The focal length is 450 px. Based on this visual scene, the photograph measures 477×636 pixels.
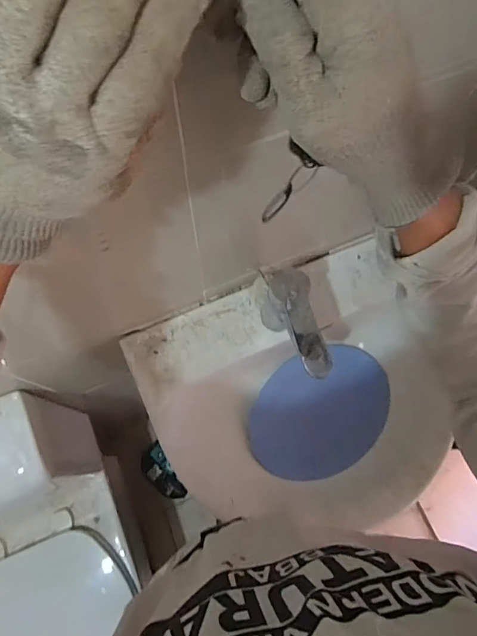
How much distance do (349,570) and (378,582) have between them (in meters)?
0.025

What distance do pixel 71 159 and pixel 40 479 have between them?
2.184 ft

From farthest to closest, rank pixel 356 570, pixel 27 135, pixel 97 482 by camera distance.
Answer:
pixel 97 482, pixel 356 570, pixel 27 135

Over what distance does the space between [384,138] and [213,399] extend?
1.668ft

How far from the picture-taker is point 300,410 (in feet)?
2.564

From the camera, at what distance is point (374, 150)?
24.3 cm

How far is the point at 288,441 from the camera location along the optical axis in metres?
0.778

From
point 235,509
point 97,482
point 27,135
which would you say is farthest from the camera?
point 97,482

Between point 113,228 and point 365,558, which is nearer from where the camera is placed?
point 365,558

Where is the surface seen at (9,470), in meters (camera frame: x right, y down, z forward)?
(-0.355, 0.236, 0.704)

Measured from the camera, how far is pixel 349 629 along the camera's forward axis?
0.240 meters

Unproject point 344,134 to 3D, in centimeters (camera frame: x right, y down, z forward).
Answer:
(5.4, -9.3, 23.0)

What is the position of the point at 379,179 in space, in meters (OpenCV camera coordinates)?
(0.079, -0.078, 0.256)

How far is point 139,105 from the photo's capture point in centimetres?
17.9

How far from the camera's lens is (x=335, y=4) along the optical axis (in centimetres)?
19.6

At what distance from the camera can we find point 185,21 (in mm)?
172

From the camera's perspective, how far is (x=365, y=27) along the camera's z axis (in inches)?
7.83

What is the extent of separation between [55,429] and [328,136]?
94.9cm

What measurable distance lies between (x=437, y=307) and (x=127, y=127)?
24.2cm

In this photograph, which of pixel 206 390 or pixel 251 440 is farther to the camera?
pixel 251 440

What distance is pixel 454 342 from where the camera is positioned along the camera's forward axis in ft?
1.111

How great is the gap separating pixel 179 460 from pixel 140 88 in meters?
0.558

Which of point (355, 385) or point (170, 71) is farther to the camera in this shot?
point (355, 385)
